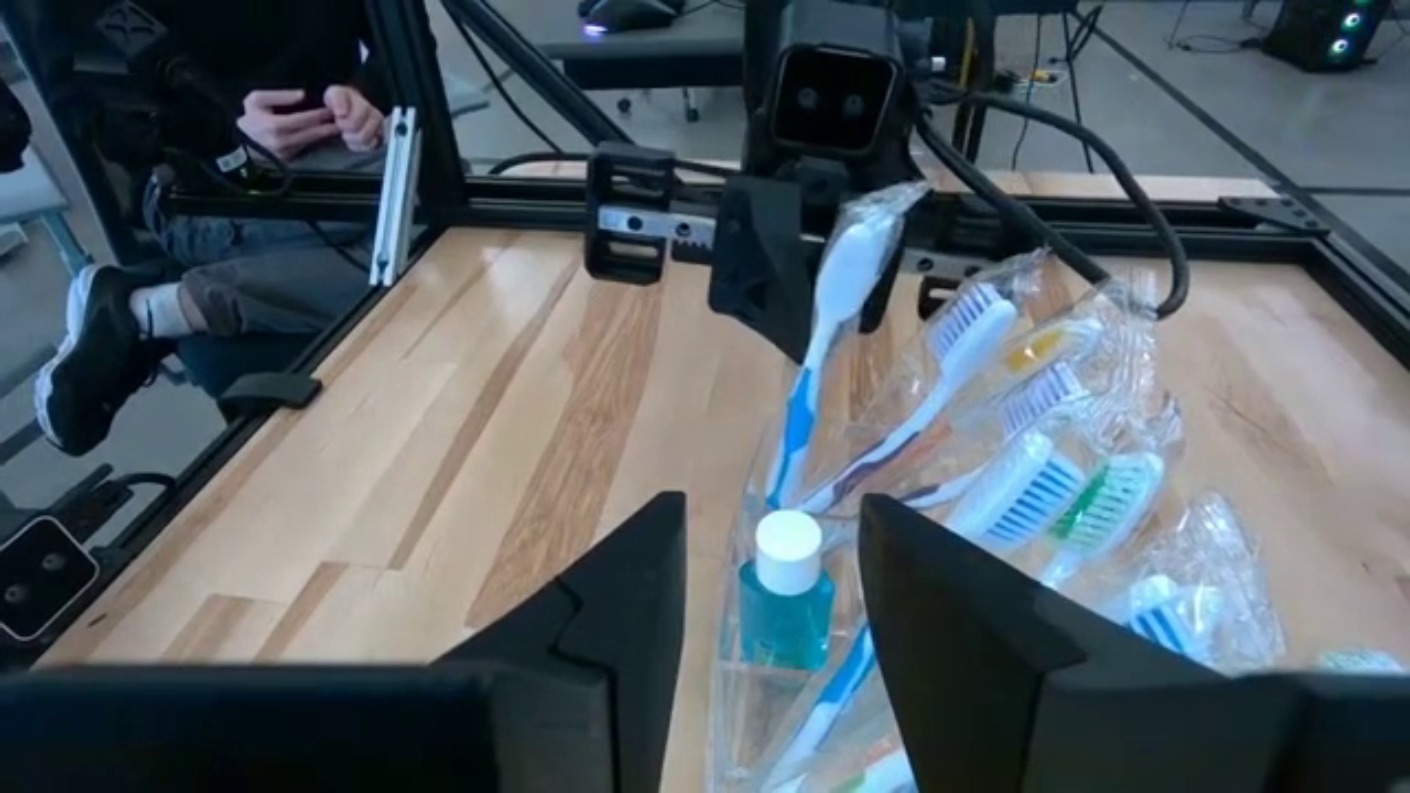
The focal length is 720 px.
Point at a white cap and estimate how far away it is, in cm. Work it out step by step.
Location: (785, 536)
Edges: (788, 512), (788, 595)
Size in pixels = 595 − 512 = 83 px
True size ≈ 2.8 cm
Depth = focal length × true size ÷ size in pixels = 720 × 2.8 ÷ 83 = 24.3 cm
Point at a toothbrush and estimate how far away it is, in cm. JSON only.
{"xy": [1093, 527], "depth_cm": 16.7}
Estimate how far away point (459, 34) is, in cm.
60.2
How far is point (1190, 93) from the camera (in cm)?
350.7
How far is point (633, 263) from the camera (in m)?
0.308
